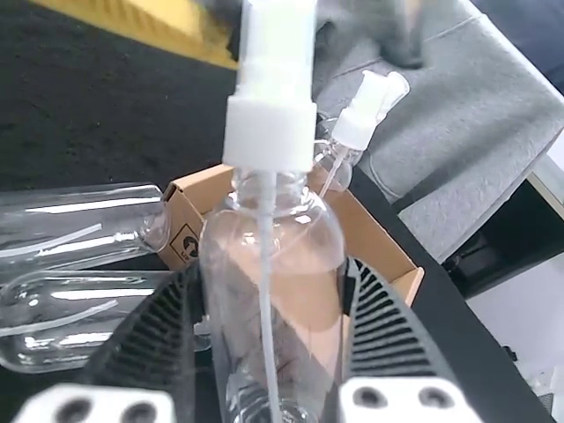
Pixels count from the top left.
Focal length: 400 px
depth at the bottle near <269, 228> (inches): 4.2
viewer distance to point <116, 57> (inches): 13.5
farther item, point <522, 83> vs point <285, 34>: point <522, 83>
distance camera to point <519, 286> (inches): 33.3
depth at point <31, 82> (inches): 10.8
